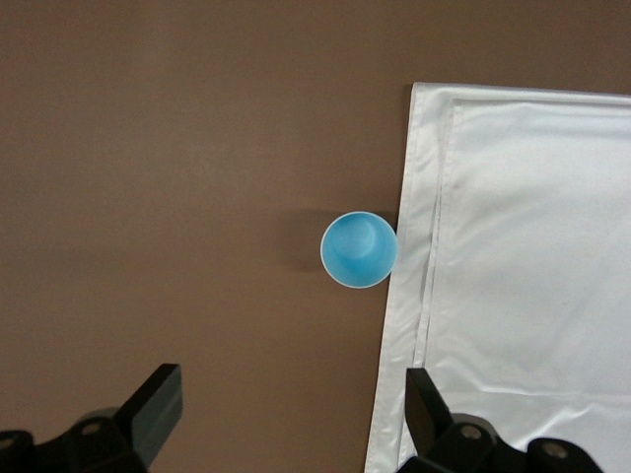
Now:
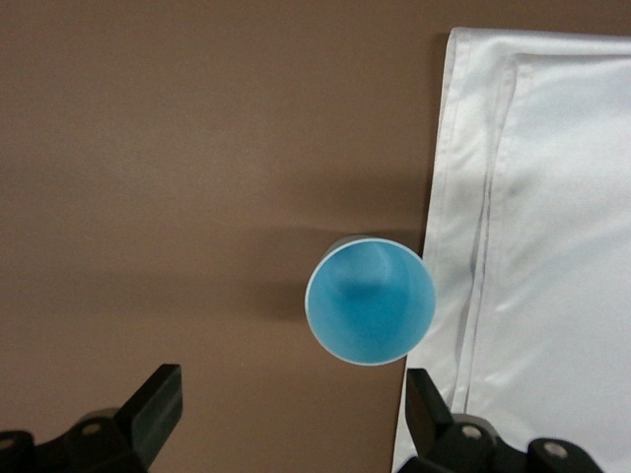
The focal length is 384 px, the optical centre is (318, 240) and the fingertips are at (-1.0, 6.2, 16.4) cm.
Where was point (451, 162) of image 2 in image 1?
[415, 166]
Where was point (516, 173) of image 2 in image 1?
[458, 174]
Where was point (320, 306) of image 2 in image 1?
[329, 257]
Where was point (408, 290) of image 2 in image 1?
[385, 248]
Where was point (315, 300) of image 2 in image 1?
[326, 252]
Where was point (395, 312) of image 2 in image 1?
[379, 265]
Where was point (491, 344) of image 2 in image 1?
[444, 288]
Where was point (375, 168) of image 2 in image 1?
[365, 170]
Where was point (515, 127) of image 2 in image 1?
[455, 144]
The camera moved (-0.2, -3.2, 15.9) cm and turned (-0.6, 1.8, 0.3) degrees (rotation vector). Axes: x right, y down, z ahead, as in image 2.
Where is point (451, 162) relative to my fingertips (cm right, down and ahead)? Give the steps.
In image 1: (415, 166)
Lens distortion: small
Without the rotation = (415, 166) rotated by (0.6, -1.8, -0.3) degrees = (402, 162)
Shift in x = 402 - 451 = -49 px
Pixels from centre = 402 - 318 = 84 px
Depth = (focal length * move right - pixels from centre * move ahead) / shift = (384 * (-0.2) - 84 * 15.9) / (-49) = (-76.8 - 1335.6) / (-49) = -1412.4 / (-49) = 28.8 cm
Right of the camera = (x - centre x) * depth / focal length = (451 - 318) * 28.8 / 384 = 10.0 cm
Down from the camera = (y - centre y) * depth / focal length = (162 - 240) * 28.8 / 384 = -5.9 cm
From the fingertips = (right, down, depth) - fingertips = (10.0, -5.9, 28.8) - (-1.0, 6.2, 16.4) = (11.0, -12.1, 12.4) cm
Between the fingers? no
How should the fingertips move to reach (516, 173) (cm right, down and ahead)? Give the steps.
In image 1: (458, 174)
Lens distortion: small
Without the rotation = (458, 174) rotated by (0.6, -1.8, -0.3) degrees = (444, 170)
Shift in x = 444 - 516 = -72 px
Pixels from centre = 444 - 318 = 126 px
Depth = (focal length * move right - pixels from centre * move ahead) / shift = (384 * (-0.2) - 126 * 15.9) / (-72) = (-76.8 - 2003.4) / (-72) = -2080.2 / (-72) = 28.9 cm
Right of the camera = (x - centre x) * depth / focal length = (516 - 318) * 28.9 / 384 = 14.9 cm
Down from the camera = (y - centre y) * depth / focal length = (173 - 240) * 28.9 / 384 = -5.0 cm
From the fingertips = (right, down, depth) - fingertips = (14.9, -5.0, 28.9) - (-1.0, 6.2, 16.4) = (15.9, -11.2, 12.5) cm
Between the fingers? no
